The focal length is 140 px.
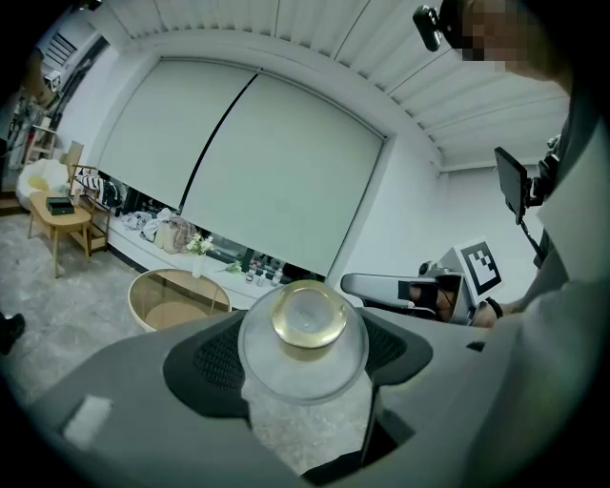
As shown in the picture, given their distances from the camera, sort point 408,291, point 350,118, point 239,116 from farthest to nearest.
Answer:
point 350,118
point 239,116
point 408,291

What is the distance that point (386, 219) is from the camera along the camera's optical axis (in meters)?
1.501

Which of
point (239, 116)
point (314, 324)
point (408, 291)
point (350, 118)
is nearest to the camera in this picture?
point (314, 324)

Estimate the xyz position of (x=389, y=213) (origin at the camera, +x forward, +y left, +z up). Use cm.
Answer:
(149.7, -96.4, 31.9)

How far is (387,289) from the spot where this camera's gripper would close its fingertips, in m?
0.087

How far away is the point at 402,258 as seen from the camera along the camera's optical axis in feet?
5.418

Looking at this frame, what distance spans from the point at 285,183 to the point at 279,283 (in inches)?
44.49

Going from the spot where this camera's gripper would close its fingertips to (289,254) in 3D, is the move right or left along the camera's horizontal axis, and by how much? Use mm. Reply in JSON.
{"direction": "left", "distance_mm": 179}

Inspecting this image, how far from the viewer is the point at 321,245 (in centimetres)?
161.3

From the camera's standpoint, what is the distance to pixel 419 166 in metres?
1.517

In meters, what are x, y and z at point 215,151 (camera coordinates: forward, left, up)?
(1.181, 0.900, 0.909)

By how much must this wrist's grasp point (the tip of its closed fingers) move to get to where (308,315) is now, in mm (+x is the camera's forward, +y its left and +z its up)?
(-45, 6, 17)

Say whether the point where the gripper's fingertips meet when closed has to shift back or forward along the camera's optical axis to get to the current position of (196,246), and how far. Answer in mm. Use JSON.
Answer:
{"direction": "forward", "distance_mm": 710}

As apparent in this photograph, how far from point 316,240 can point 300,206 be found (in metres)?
0.415

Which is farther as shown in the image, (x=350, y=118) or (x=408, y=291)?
(x=350, y=118)

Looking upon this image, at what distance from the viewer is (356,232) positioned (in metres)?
1.527

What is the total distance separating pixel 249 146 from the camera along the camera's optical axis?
125.1cm

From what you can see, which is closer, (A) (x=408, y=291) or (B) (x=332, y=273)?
(A) (x=408, y=291)

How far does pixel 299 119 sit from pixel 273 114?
293 millimetres

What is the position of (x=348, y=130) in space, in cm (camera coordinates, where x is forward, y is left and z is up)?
(143.8, -51.8, 132.8)

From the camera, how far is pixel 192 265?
1.146m

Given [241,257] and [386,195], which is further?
[241,257]

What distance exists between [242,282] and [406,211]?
80.23 inches

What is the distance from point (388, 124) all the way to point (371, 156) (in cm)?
48.3

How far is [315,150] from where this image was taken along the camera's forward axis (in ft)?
4.613

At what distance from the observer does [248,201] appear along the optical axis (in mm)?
1354

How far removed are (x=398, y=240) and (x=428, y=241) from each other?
67.4 cm
